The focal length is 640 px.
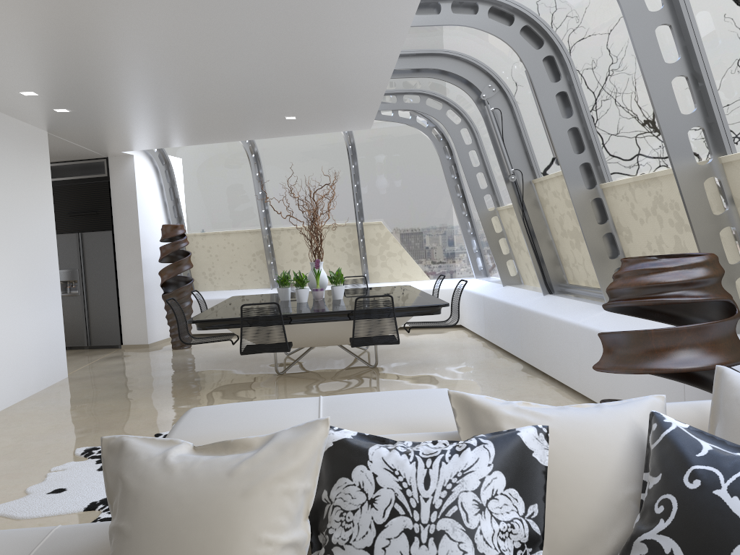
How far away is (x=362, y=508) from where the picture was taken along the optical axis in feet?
4.58

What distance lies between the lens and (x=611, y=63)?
4.42m

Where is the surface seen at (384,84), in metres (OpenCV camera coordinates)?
(0.14, -1.87, 6.22)

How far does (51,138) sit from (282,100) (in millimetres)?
3287

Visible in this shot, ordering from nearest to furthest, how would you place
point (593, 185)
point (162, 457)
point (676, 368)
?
point (162, 457), point (676, 368), point (593, 185)

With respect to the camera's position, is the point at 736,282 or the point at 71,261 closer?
the point at 736,282

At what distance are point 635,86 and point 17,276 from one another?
597 centimetres

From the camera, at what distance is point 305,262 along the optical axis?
10.6 m

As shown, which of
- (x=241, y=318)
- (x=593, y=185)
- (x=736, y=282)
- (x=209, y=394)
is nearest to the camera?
(x=736, y=282)

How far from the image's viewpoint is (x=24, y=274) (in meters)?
6.72

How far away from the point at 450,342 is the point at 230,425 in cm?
681

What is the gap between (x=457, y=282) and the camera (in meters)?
9.99

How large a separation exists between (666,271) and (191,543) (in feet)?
7.46

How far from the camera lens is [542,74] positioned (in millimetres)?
5051

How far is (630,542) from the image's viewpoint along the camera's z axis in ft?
4.46

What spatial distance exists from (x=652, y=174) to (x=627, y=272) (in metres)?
1.69

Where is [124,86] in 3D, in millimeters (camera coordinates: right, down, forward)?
(-2192, -1707, 5724)

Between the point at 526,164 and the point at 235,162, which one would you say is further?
the point at 235,162

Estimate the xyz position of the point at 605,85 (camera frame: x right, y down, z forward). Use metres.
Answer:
(1.69, -1.38, 4.60)

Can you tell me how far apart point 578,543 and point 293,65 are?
473 cm

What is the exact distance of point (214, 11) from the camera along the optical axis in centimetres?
407

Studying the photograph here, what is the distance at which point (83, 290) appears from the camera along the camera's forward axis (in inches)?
387

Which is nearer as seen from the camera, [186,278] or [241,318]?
[241,318]
